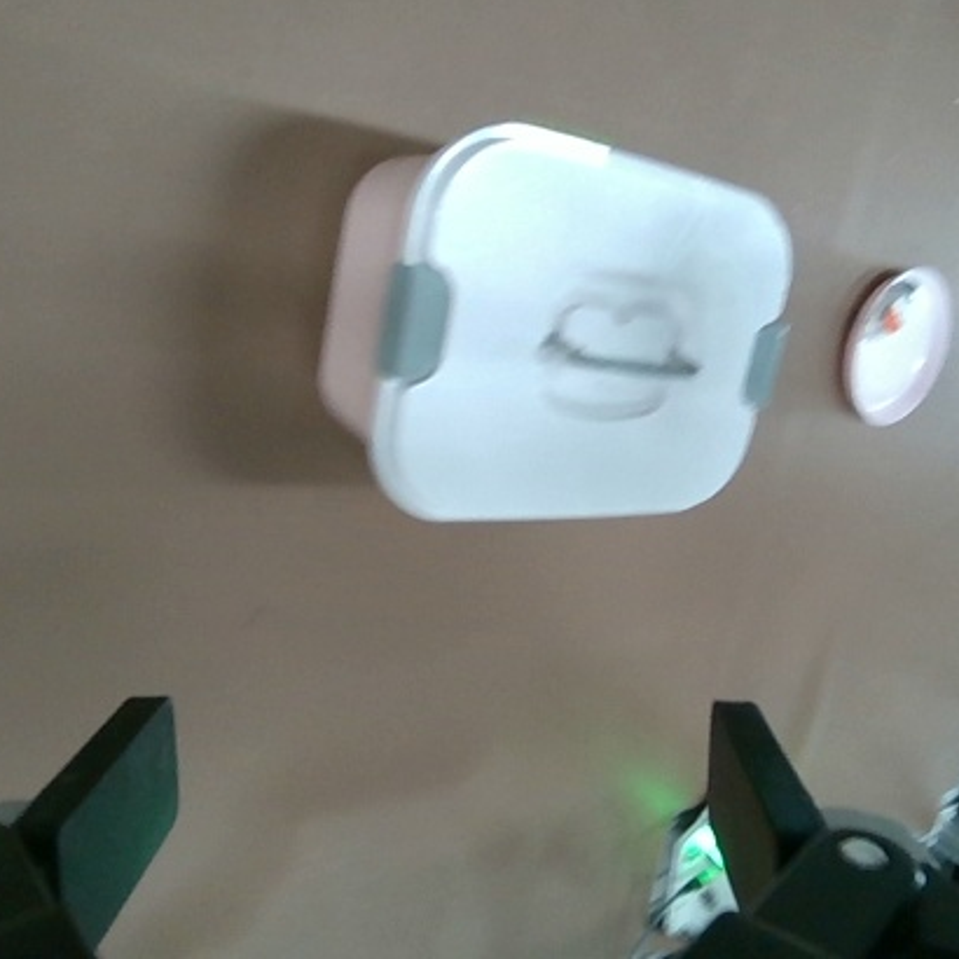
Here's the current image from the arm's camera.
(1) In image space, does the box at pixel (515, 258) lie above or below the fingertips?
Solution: above
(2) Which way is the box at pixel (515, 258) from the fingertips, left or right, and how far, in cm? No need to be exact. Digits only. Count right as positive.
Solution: +2
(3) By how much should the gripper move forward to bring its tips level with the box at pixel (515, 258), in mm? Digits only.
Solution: 381
